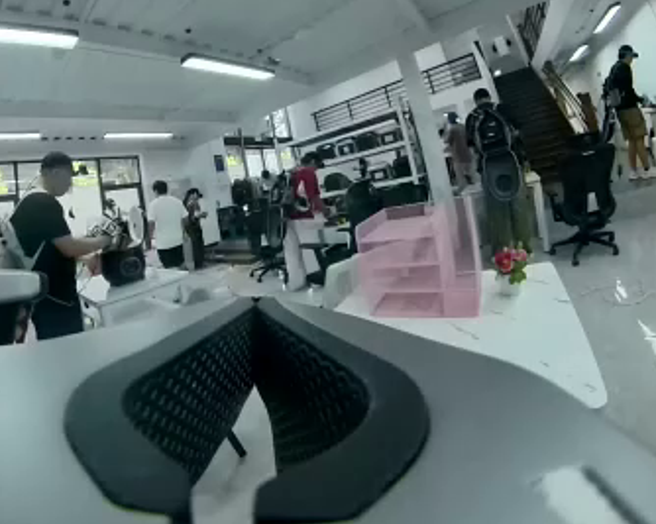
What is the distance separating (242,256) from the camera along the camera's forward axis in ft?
17.245

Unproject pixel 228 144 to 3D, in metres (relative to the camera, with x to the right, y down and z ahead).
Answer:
(-1.693, -1.984, 4.653)

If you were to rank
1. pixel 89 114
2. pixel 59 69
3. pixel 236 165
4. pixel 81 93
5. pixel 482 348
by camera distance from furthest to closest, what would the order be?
pixel 236 165, pixel 89 114, pixel 81 93, pixel 59 69, pixel 482 348

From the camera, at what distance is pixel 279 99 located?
4177 millimetres

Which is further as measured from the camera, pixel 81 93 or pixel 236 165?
pixel 236 165

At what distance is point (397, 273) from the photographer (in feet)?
2.949

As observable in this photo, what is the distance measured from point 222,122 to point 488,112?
152.97 inches

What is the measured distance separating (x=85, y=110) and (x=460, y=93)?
903.2 cm

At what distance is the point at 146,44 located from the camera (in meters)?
1.822

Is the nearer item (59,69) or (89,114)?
(59,69)

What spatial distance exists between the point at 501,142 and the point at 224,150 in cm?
415.7

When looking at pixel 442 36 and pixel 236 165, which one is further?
pixel 236 165

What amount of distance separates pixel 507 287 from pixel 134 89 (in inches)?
161.57

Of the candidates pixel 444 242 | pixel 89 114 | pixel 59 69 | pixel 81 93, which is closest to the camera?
pixel 444 242

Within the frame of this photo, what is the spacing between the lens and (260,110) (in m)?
4.311

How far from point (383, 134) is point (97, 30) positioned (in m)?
3.281

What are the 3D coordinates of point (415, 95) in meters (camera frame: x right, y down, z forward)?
(1.208, -2.024, 3.406)

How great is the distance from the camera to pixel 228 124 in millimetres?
4357

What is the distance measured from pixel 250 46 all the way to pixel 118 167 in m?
3.319

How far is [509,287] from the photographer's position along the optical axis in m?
0.857

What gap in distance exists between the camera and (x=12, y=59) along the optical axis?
4.333 feet

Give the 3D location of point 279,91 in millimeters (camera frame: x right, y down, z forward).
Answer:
(-691, -2654, 4107)

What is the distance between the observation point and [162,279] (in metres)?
1.735
